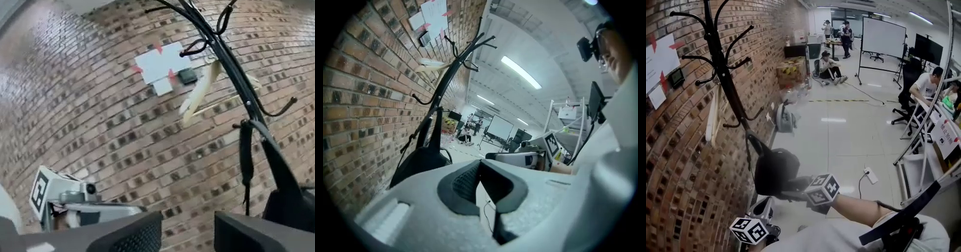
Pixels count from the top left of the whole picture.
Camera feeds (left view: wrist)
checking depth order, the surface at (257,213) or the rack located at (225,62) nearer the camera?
I'd say the rack located at (225,62).
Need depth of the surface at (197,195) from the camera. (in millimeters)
Depth: 611 millimeters.
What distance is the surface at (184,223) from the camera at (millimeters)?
595 millimeters, roughly.
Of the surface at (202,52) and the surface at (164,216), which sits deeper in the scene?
The surface at (202,52) is deeper.
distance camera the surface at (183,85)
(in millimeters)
Looks like 723 millimeters.
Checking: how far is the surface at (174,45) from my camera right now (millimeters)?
Estimated at 782 millimeters.
